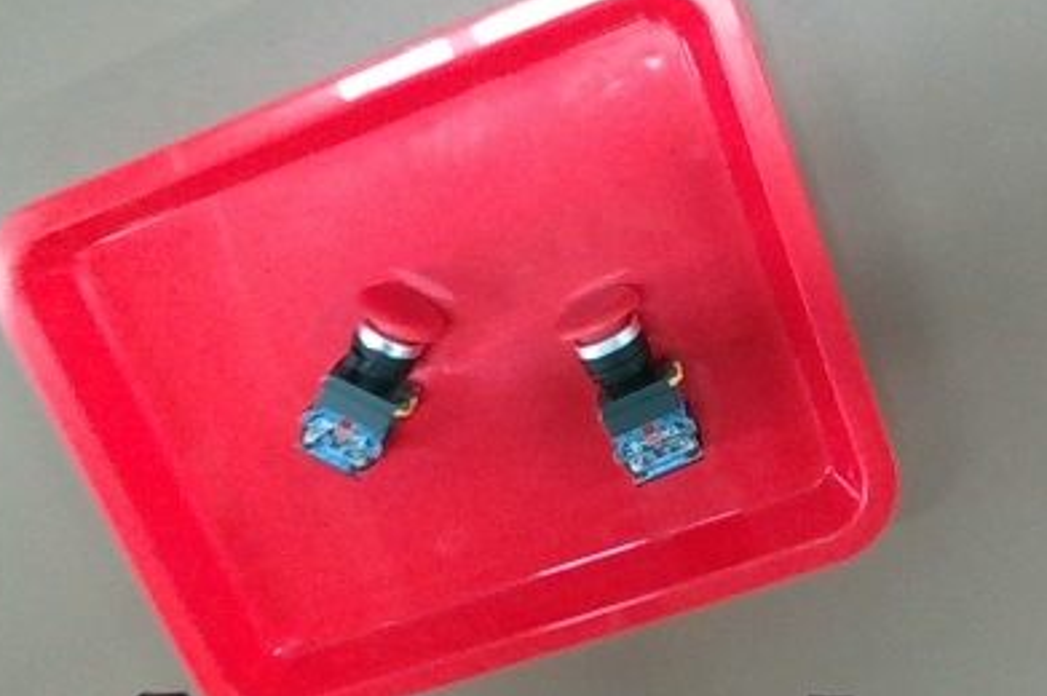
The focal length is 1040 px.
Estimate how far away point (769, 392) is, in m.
0.45
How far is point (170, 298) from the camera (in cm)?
45.9
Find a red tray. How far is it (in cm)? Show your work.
Location: (510, 186)
Edges: (88, 481), (817, 230)
Size in the image = √((817 − 88)² + (481 − 230)²) = 771 px
Actual size ≈ 33.2 cm
Depth = focal length × actual size / size in the image = 1040 × 33.2 / 771 = 44.8 cm
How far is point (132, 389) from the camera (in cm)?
47.1
